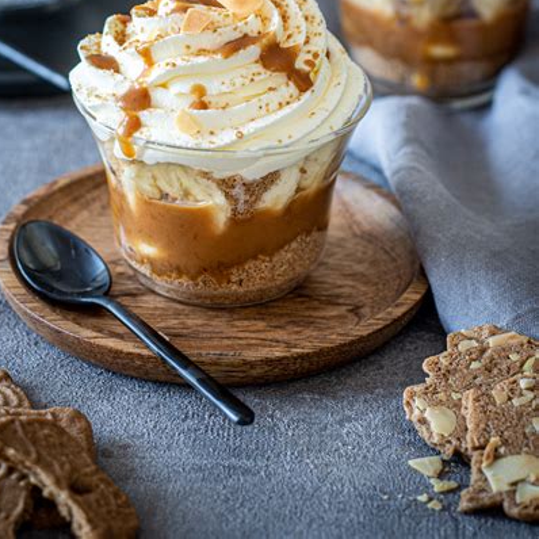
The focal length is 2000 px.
Is the spoon bowl at pixel <60, 263> less than 29 cm away from where the picture was taken?
Options: Yes | No
No
How far back from the lens is the black spoon at pixel <92, 286>?
Options: 32 cm | 62 cm
62 cm
Estimate depth: the glass dessert cup at pixel <222, 214>.
Options: 102 cm | 36 cm | 61 cm
61 cm
Compute the depth of the dessert in glass at pixel <222, 132> in camera coordinates.
Options: 30 cm | 60 cm | 42 cm
60 cm
